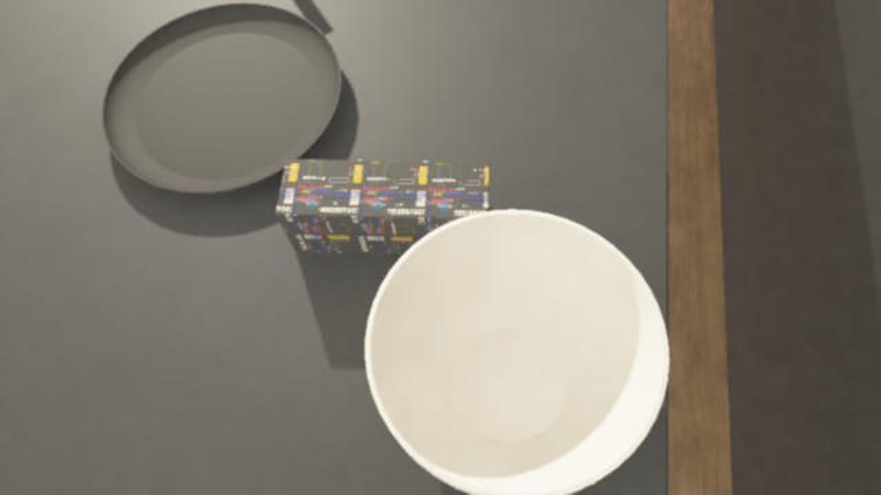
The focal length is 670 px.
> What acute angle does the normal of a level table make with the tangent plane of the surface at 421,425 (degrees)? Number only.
35
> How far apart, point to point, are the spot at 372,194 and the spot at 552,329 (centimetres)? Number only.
17
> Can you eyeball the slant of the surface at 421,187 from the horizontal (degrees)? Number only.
0
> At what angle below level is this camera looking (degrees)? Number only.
63
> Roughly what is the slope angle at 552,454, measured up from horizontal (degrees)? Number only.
47
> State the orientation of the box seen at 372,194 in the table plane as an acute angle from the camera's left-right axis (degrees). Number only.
3
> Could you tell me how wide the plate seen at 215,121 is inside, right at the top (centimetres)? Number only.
22
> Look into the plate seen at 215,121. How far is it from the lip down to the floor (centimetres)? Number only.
2
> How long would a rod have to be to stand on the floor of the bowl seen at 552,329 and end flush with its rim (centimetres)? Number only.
10
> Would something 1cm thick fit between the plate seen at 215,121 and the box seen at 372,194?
Yes
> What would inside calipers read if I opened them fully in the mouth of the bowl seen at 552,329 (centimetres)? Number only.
18
